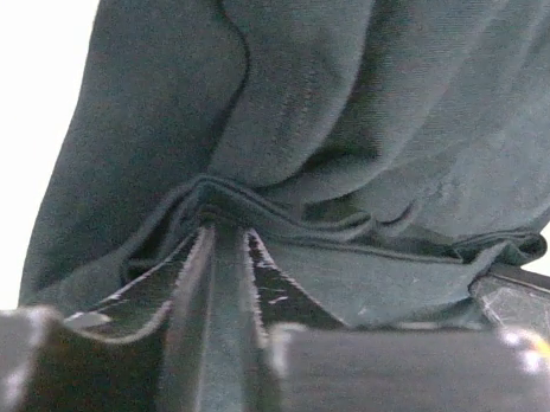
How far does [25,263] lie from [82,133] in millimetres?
46

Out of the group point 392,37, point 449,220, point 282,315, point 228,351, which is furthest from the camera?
point 449,220

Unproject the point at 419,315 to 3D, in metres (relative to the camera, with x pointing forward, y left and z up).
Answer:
(0.250, -0.074, -0.057)

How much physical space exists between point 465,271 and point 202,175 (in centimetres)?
15.7

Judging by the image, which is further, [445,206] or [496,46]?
[445,206]

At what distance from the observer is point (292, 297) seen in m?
0.09

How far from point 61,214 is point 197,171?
0.138ft

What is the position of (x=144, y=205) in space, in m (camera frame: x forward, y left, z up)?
(0.142, 0.041, 0.000)

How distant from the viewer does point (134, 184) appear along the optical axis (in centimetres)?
13.6

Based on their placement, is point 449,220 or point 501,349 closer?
point 501,349

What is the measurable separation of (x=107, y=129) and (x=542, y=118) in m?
0.18

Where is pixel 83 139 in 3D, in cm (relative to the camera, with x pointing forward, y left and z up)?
(12.3, 5.2, 1.8)

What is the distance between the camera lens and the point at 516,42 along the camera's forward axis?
0.531 ft

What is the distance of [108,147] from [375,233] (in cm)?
11.2

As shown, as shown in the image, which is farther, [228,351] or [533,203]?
[533,203]

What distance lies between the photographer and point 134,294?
8.9 centimetres

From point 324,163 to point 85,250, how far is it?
0.08 meters

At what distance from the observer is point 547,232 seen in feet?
0.92

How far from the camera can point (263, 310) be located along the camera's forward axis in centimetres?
8.2

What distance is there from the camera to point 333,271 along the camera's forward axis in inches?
7.46

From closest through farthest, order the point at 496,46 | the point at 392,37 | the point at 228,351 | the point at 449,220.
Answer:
the point at 392,37, the point at 496,46, the point at 228,351, the point at 449,220

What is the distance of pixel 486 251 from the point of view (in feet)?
0.79

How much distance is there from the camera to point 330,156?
0.16 metres
